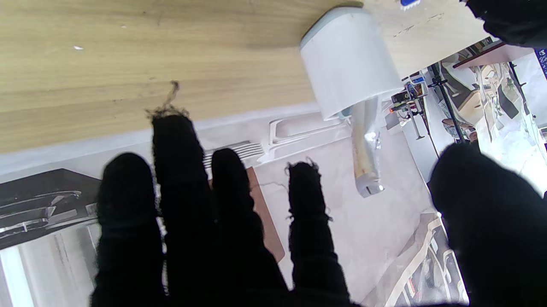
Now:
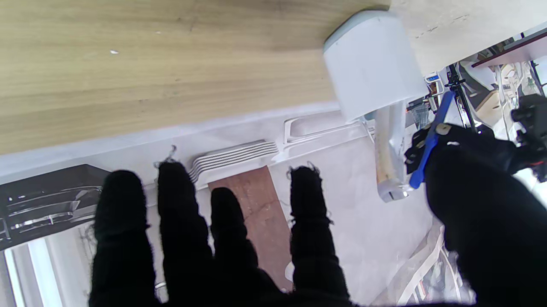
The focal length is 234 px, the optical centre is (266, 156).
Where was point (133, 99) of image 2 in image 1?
[106, 99]
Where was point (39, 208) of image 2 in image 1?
[12, 215]
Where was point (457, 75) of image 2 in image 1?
[439, 75]
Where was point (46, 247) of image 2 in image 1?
[19, 256]
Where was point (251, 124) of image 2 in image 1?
[236, 125]
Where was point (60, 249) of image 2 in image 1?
[34, 257]
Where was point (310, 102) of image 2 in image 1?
[295, 103]
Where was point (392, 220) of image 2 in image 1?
[380, 218]
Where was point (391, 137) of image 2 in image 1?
[366, 132]
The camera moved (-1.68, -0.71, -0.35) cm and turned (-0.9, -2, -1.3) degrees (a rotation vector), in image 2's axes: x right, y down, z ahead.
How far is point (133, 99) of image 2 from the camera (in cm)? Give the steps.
Match in image 1: (106, 99)
Lens distortion: small
Corrected for the turn = (106, 99) rotated by (0.9, 2, 1.3) degrees = (118, 93)
Disparity in x = 118 − 133 = -15 px
Pixels from centre = 118 − 266 = -148 px
Depth = (focal length × move right − pixels from centre × move ahead) / disparity = (234 × (-1.68) − (-148) × (-0.35)) / (-15) = (-393.12 − 51.8) / (-15) = -444.92 / (-15) = 29.7 cm
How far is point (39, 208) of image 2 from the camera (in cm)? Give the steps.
Match in image 1: (12, 215)
Lens distortion: too large to triangulate
Depth ≈ 39.8 cm
